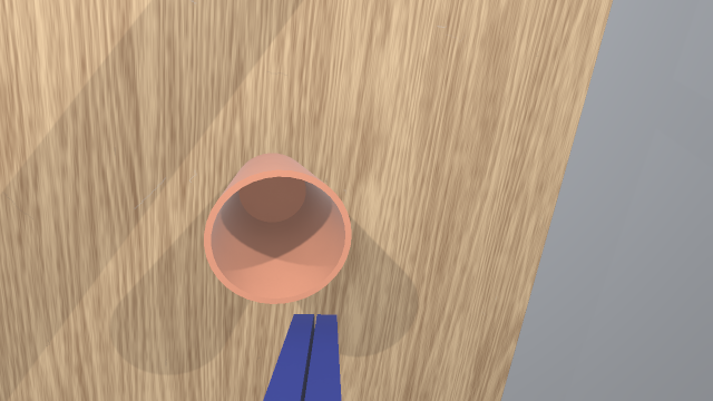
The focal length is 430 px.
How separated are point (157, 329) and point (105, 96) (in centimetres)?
14.8

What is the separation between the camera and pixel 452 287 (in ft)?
1.061

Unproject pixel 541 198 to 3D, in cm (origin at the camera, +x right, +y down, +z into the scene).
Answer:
(13.6, -0.1, 31.6)

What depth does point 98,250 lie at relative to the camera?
0.255 meters

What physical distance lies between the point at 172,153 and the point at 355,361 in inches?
7.80

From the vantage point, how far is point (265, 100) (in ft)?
0.819

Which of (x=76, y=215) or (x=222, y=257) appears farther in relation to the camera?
(x=76, y=215)

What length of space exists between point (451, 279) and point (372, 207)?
3.43 inches

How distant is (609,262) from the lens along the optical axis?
49.35 inches

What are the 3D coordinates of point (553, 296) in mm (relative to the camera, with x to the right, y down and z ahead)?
(569, 279, 1247)

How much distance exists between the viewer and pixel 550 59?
11.09 inches

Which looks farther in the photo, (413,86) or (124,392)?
(124,392)

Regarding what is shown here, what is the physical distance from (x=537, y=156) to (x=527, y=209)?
1.58 inches

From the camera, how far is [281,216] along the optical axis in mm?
270

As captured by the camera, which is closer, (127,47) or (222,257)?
(222,257)

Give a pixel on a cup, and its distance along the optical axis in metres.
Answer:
[276, 232], 0.260 metres

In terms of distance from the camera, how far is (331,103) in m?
0.259

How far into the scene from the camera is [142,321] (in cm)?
27.6
